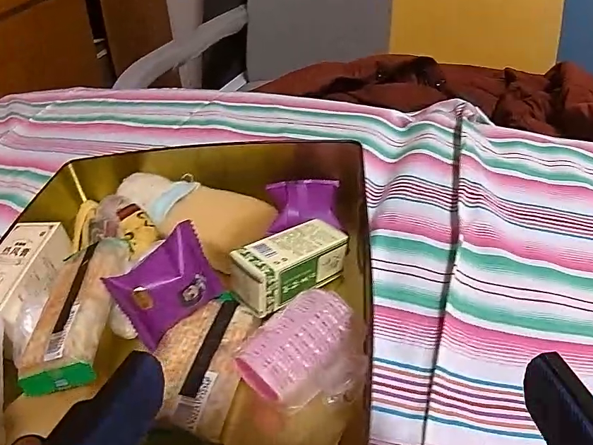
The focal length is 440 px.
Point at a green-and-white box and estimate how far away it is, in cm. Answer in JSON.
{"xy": [299, 259], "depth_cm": 24.5}
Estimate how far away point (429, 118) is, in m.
0.469
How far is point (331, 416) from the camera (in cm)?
21.0
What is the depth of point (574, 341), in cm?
24.7
